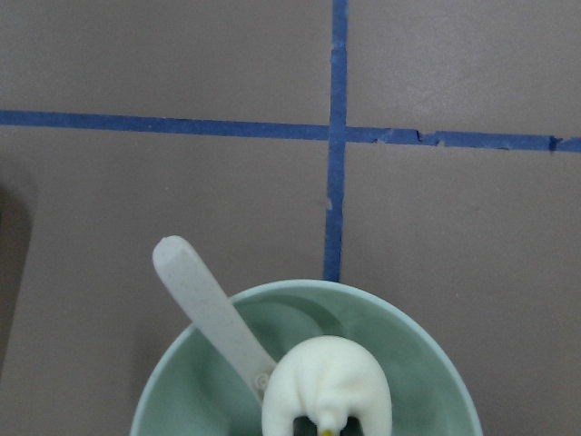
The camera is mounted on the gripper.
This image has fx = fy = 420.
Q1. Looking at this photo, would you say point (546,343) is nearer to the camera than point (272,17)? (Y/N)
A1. Y.

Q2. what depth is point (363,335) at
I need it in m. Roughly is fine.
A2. 0.20 m.

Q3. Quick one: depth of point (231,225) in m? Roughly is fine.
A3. 0.24 m.

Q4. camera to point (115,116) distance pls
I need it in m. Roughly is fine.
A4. 0.26 m.

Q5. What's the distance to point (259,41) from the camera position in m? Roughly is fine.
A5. 0.27 m.

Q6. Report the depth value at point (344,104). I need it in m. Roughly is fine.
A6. 0.25 m.

